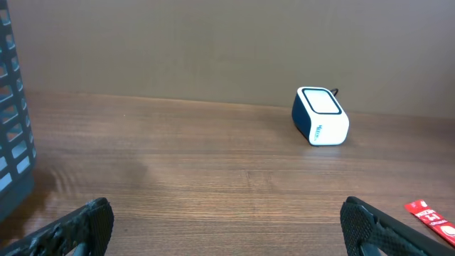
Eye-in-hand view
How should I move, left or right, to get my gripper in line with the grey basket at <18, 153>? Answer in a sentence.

Measured against the claw, the grey basket at <18, 153> lies left.

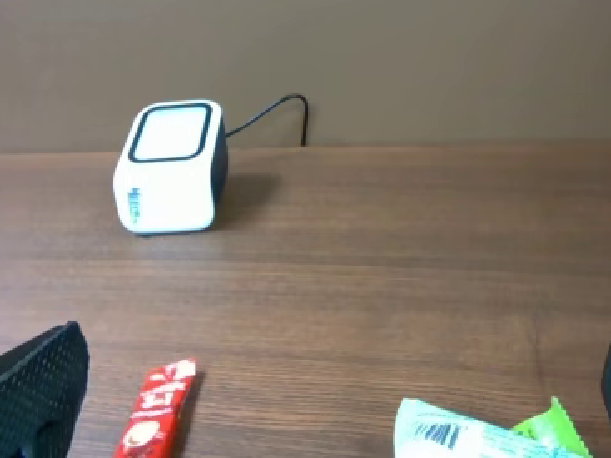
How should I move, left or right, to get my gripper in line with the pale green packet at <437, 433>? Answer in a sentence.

Measured against the claw, the pale green packet at <437, 433> lies right.

